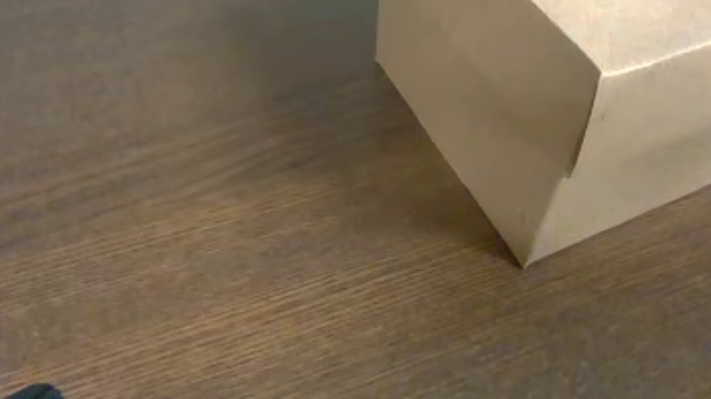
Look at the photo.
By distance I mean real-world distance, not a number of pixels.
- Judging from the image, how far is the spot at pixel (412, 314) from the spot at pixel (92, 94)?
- ~180 mm.
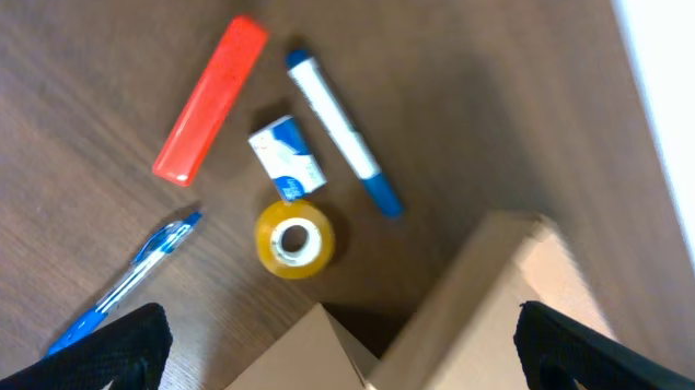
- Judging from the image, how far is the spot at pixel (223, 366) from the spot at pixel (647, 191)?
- ~468 mm.
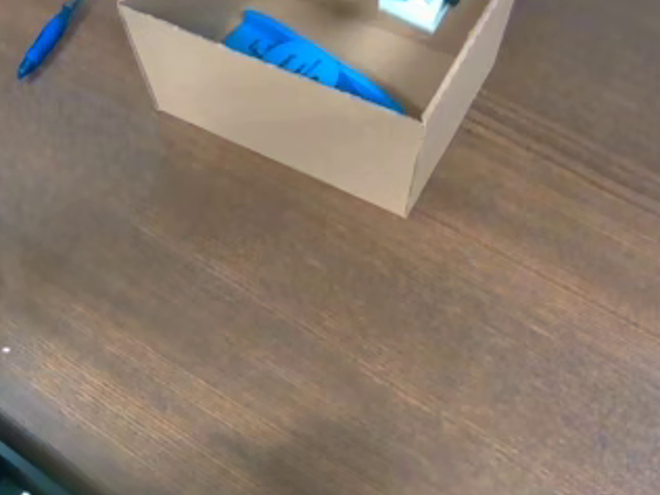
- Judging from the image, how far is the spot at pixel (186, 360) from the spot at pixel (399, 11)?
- ~226 mm.
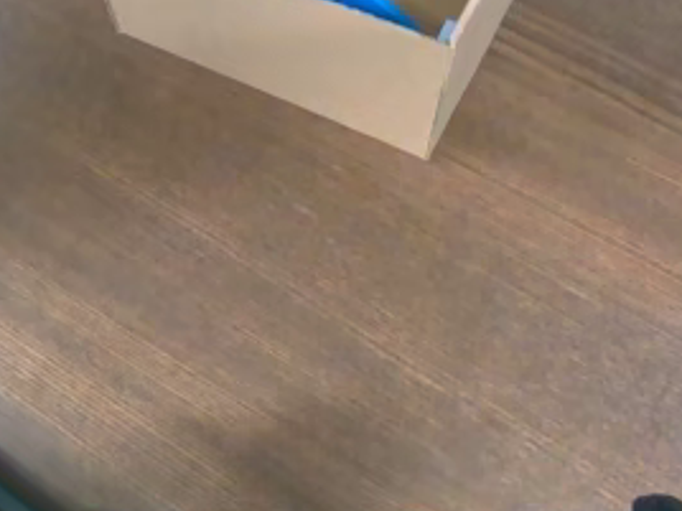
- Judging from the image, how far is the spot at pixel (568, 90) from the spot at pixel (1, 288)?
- ~313 mm.
